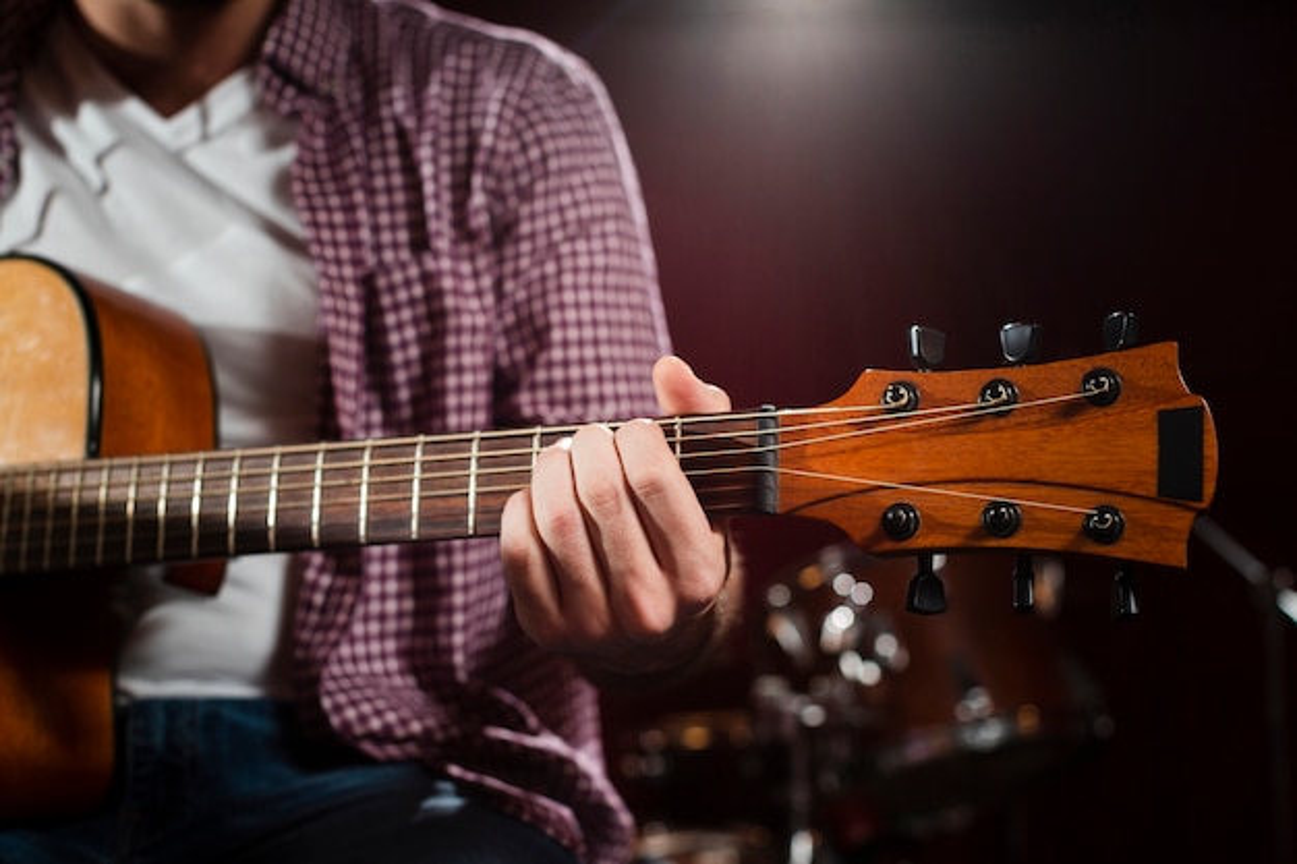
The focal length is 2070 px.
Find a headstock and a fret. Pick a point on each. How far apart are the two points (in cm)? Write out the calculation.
Headstock: pixel (1012, 461), depth: about 85.7 cm
Fret: pixel (162, 504), depth: about 101.6 cm
Gap in the image plane: about 38.9 cm
Depth gap = 101.6 - 85.7 = 15.9 cm
Straight-line distance = sqrt(gap in the image plane^2 + depth gap^2) = sqrt(38.9^2 + 15.9^2) = 42.0 cm
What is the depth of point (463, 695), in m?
1.069
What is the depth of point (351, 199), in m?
1.162
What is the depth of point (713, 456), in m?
0.895
